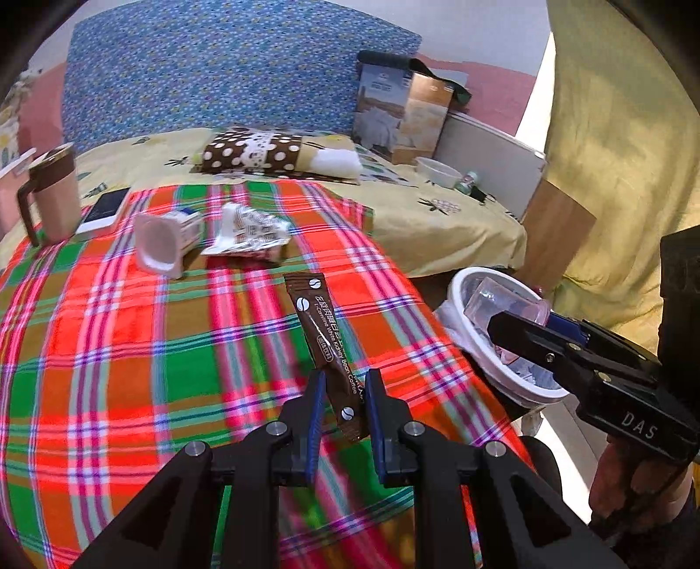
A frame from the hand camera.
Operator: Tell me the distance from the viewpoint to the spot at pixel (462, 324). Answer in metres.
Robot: 0.285 metres from the camera.
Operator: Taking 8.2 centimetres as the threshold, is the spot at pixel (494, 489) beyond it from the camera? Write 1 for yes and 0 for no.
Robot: 0
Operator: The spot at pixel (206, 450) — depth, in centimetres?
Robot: Roughly 6.4 centimetres.
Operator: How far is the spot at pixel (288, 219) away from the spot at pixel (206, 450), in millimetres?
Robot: Approximately 323 millimetres.
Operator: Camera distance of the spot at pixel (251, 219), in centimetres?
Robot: Approximately 26.2 centimetres.
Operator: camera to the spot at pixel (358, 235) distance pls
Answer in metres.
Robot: The depth is 0.344 metres.
